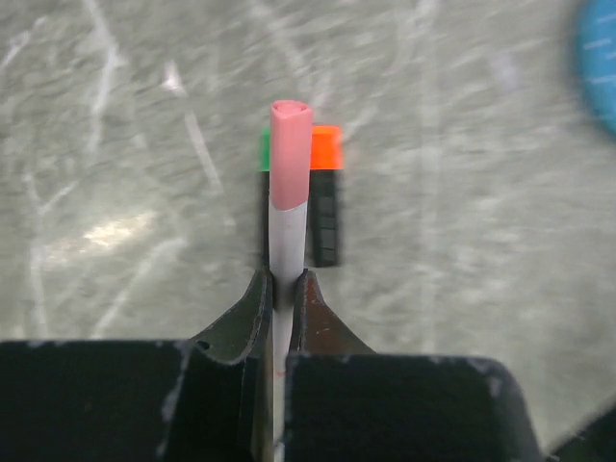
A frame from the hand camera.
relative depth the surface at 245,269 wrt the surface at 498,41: -77 mm
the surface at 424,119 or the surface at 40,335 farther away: the surface at 424,119
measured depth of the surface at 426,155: 325 mm
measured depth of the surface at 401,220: 316 mm
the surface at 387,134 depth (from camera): 314 mm
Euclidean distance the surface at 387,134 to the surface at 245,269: 161 mm
